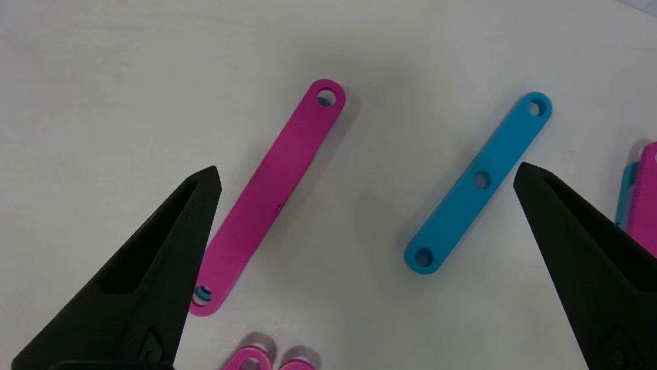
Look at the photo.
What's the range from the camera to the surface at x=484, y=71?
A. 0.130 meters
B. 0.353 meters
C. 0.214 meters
C.
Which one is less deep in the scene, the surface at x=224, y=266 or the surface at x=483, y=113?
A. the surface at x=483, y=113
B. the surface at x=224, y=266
B.
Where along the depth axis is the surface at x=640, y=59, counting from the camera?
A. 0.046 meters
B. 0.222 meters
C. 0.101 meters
B.
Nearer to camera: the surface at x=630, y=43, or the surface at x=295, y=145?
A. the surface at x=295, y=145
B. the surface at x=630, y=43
A.
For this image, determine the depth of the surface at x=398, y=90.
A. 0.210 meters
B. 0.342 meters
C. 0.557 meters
A.
